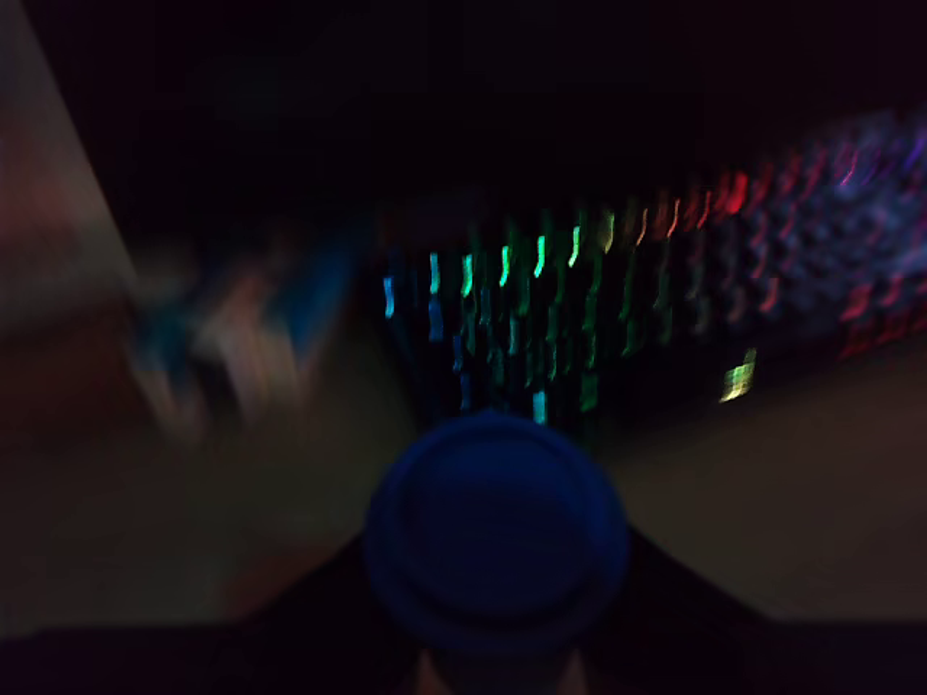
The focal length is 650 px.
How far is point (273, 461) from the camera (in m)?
0.28
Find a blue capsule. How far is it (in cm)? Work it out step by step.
Position in the image: (496, 532)
Edge pixels: (423, 641), (569, 442)
Size in pixels = sqrt((569 - 423)^2 + (641 - 442)^2) = 247 px
Physical size ≈ 3.4 cm
Depth = focal length * physical size / size in pixels = 650 * 3.4 / 247 = 8.9 cm
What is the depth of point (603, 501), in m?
0.09
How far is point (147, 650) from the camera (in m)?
0.06
